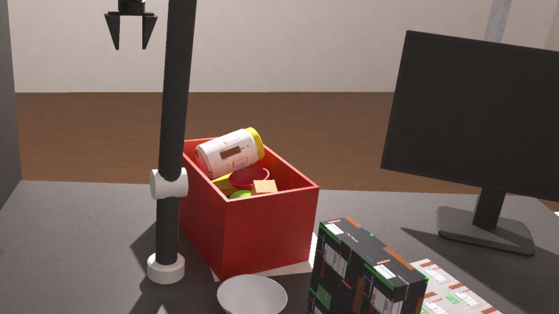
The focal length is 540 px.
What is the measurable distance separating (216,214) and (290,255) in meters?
0.187

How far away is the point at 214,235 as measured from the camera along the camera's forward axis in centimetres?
103.0

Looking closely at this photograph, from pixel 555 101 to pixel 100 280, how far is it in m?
1.008

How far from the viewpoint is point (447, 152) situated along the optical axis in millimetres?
1277

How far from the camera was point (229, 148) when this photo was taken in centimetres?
112.4

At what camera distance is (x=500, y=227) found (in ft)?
4.382

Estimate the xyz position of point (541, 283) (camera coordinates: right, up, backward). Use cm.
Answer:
(55.1, -26.6, -114.0)

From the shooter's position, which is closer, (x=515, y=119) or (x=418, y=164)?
(x=515, y=119)

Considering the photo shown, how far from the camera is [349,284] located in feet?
2.597

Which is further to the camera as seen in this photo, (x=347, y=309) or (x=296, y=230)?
(x=296, y=230)

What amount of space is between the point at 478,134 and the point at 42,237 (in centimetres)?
97.4

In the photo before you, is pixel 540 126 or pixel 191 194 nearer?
pixel 191 194

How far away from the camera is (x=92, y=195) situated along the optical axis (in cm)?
128.9

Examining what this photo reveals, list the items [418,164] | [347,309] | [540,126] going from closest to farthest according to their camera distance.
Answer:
[347,309] → [540,126] → [418,164]

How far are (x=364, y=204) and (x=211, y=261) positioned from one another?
496mm

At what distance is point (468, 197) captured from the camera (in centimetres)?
150.5

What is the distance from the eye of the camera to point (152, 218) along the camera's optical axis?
4.000 feet

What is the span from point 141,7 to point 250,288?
64.4 cm

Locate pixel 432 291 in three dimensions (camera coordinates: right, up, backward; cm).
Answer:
(27.3, -24.1, -97.1)

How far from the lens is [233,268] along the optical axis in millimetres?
1032

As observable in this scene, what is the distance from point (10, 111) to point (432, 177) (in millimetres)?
990

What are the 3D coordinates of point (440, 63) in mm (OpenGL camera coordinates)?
(359, 209, -1211)

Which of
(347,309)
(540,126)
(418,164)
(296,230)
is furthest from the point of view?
(418,164)
